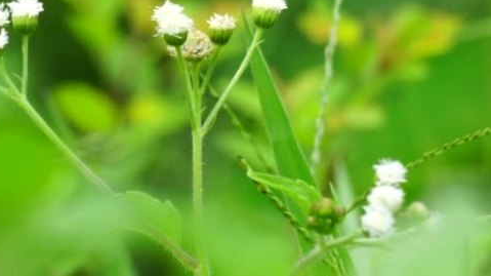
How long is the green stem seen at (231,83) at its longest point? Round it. 2 cm
